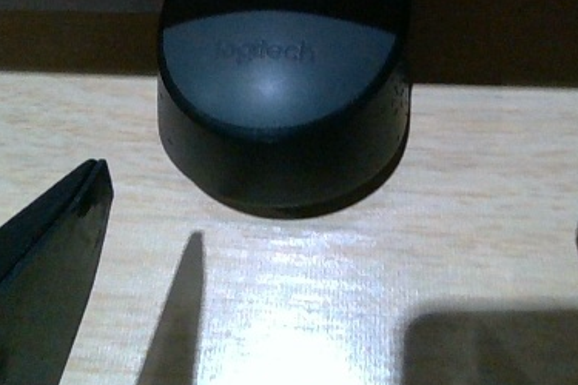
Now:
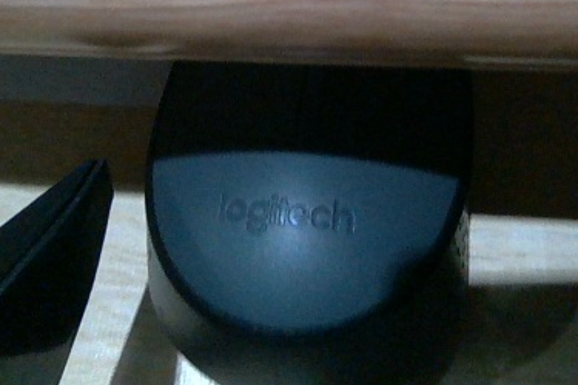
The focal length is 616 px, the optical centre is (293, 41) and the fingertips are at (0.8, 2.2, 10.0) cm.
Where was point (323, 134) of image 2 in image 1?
out of view
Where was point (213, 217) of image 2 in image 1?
[211, 56]
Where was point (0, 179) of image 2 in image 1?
[33, 69]
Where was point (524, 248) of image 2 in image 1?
[454, 106]
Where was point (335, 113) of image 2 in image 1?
out of view
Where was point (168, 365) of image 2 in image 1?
[173, 195]
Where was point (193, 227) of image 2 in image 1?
[195, 64]
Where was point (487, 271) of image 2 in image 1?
[424, 122]
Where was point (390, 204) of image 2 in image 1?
[344, 45]
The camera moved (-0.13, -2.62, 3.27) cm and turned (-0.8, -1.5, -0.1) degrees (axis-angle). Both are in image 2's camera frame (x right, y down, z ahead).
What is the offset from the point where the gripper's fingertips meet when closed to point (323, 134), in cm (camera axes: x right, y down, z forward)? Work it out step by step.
In image 1: out of view, so can't triangulate
Depth ~ 10.1 cm
Right of the camera = (x - centre x) * depth / focal length = (323 - 293) * 10.1 / 616 = 0.5 cm
Down from the camera = (y - centre y) * depth / focal length = (134 - 41) * 10.1 / 616 = 1.5 cm
From the fingertips = (right, down, depth) - fingertips = (0.5, 1.5, 10.1) - (0.8, 2.2, 10.0) = (-0.3, -0.7, 0.1) cm
Between the fingers? yes
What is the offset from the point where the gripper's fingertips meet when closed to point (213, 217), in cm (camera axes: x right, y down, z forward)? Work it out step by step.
In image 1: (211, 56)
Lens distortion: small
Corrected for the turn = (211, 56) rotated by (0.8, 1.5, 0.1) degrees = (227, 47)
Parallax in y = 47 - 217 = -170 px
Pixels from centre = 47 - 41 = 6 px
Depth = (focal length * move down - pixels from centre * move ahead) / parallax = (616 * (-2.62) - 6 * 3.27) / (-170) = (-1613.92 - 19.62) / (-170) = -1633.54 / (-170) = 9.6 cm
Right of the camera = (x - centre x) * depth / focal length = (213 - 293) * 9.6 / 616 = -1.2 cm
Down from the camera = (y - centre y) * depth / focal length = (217 - 41) * 9.6 / 616 = 2.7 cm
From the fingertips = (right, down, depth) - fingertips = (-1.2, 2.7, 9.6) - (0.8, 2.2, 10.0) = (-2.0, 0.5, -0.4) cm
Between the fingers? maybe
